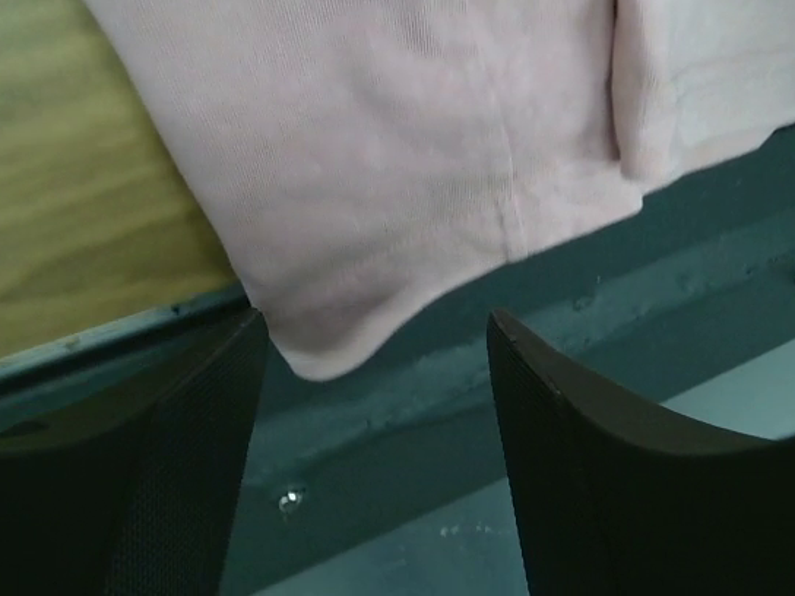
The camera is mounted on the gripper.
How far ahead of the fingertips, in the direction they point, is the mauve cloth at (371, 73)? Give it in centimetres. Just the number.
4.2

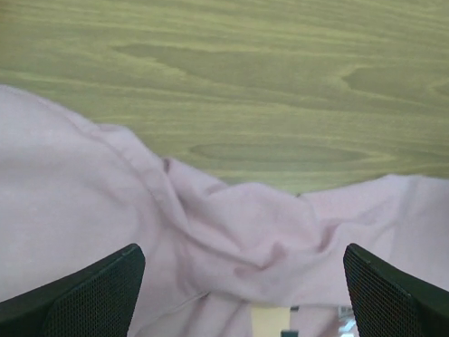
How far ahead of the fingertips, in the direction they point, is the cloth at (64, 189)? Give it in centimetres. Just the number.
5.8

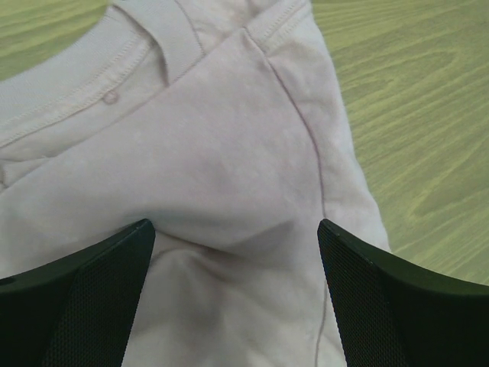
How far ahead of the fingertips, in the direction they point, is the cloth at (191, 116)? Give it in centimetres. Just the number.
4.8

